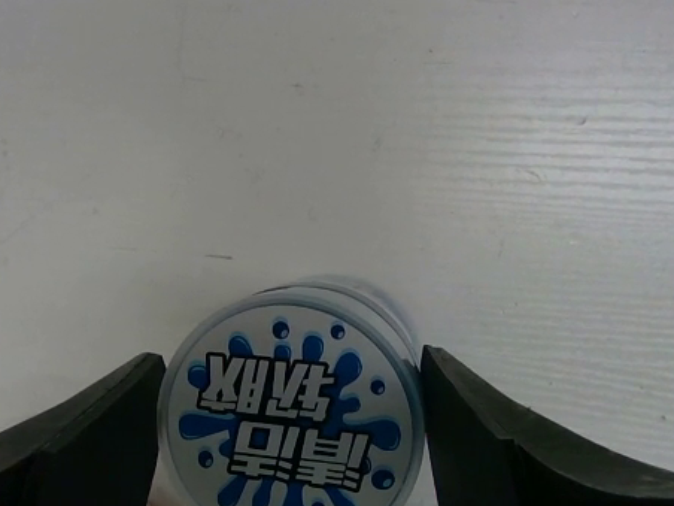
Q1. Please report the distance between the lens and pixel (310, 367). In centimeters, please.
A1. The depth is 13.0 centimetres.

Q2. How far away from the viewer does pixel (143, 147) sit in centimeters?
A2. 21.0 centimetres, roughly.

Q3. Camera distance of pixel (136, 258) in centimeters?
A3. Roughly 21.0 centimetres.

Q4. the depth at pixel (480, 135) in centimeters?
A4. Roughly 19.2 centimetres.

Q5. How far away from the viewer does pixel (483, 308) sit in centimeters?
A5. It's about 19.2 centimetres away.

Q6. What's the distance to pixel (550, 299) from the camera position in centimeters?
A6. Depth: 18.9 centimetres.

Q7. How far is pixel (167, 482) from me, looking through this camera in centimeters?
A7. Pixel (167, 482) sits about 20.7 centimetres away.

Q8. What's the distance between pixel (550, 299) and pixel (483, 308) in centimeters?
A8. Close to 2.1 centimetres.

